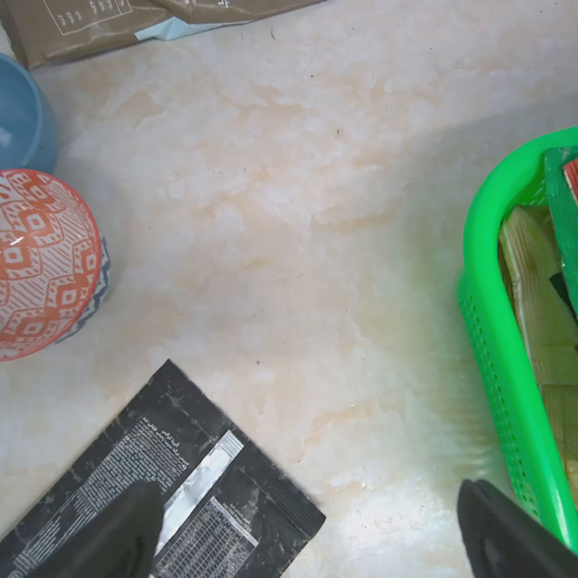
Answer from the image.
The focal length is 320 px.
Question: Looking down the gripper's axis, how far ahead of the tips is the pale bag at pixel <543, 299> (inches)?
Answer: 4.6 in

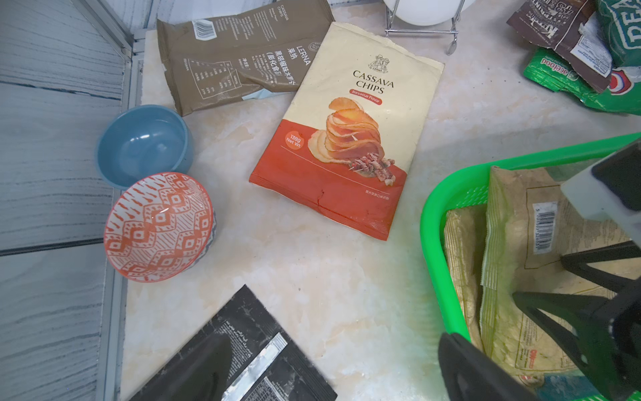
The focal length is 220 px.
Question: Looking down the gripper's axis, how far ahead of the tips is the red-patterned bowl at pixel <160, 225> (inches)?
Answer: 6.8 in

